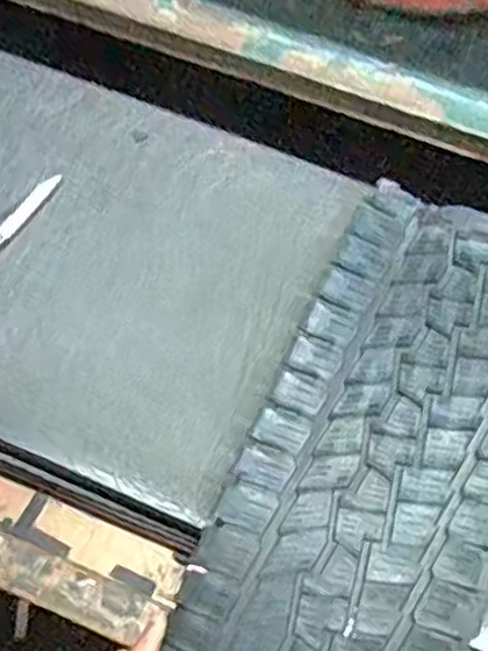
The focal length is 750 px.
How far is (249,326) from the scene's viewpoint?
1.859 ft

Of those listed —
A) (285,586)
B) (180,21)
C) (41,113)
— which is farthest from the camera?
(41,113)

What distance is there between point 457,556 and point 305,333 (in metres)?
0.178

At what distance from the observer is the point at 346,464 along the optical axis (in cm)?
48.4

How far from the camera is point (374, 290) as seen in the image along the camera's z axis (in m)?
0.528

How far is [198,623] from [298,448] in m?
0.133

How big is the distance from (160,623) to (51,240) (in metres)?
0.305

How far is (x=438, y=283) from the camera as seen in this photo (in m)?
0.531

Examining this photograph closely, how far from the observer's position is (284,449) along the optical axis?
489 millimetres

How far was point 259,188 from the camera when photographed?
2.046ft

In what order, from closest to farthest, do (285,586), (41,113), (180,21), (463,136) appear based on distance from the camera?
(285,586) < (463,136) < (180,21) < (41,113)

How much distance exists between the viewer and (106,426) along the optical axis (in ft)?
1.791

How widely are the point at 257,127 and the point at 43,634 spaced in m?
1.173

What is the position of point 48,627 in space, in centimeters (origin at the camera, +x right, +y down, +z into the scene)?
(-38.7, 59.4, 143.2)

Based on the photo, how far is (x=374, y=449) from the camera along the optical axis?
0.486m

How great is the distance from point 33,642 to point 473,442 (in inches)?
48.26

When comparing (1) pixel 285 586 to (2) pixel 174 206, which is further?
(2) pixel 174 206

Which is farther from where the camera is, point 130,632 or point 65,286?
point 65,286

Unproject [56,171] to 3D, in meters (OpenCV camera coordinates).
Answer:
(-0.150, -0.121, 0.637)

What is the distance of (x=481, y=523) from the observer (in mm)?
453

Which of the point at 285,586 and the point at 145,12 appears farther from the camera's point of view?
the point at 145,12

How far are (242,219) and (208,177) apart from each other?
0.048 metres

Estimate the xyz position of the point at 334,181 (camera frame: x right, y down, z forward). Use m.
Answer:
(0.074, -0.114, 0.621)
